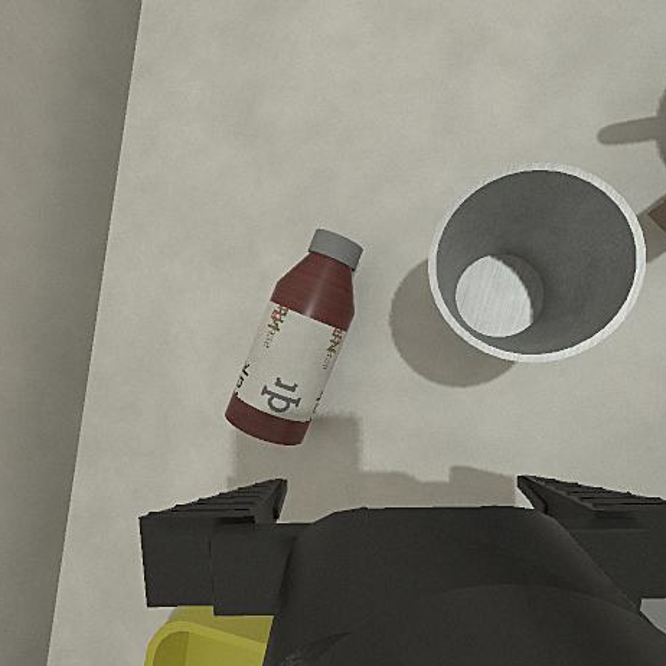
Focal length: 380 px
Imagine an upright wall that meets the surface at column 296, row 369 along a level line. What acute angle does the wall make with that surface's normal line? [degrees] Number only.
30
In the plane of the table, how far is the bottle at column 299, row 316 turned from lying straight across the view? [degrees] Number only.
67
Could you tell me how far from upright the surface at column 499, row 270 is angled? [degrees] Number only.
90
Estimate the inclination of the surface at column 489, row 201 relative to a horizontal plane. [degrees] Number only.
81
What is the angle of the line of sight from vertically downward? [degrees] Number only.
16
